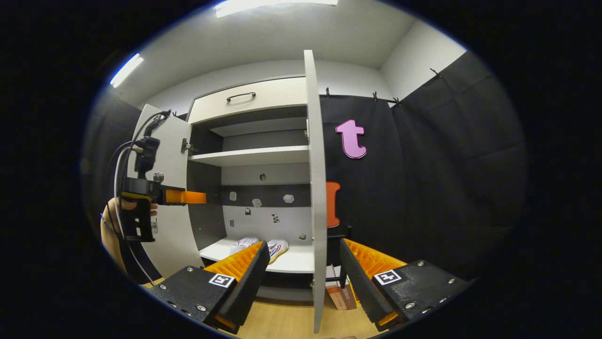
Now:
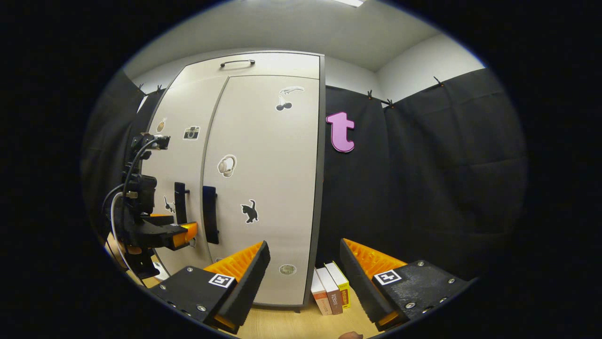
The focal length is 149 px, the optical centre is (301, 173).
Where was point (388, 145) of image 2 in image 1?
[400, 145]
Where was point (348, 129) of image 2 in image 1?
[358, 135]
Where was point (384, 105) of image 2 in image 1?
[391, 105]
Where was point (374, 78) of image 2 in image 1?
[379, 76]
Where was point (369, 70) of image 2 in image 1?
[372, 68]
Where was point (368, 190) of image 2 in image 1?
[385, 193]
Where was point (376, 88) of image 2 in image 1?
[383, 86]
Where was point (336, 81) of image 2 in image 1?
[340, 87]
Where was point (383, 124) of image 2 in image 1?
[393, 125]
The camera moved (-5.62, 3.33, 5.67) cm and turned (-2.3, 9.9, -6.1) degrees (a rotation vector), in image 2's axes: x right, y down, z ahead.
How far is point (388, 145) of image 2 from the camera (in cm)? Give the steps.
In image 1: (400, 145)
Lens distortion: too large to triangulate
Depth ≈ 91.7 cm
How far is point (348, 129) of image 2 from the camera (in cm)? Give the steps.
In image 1: (358, 135)
Lens distortion: too large to triangulate
Depth ≈ 88.0 cm
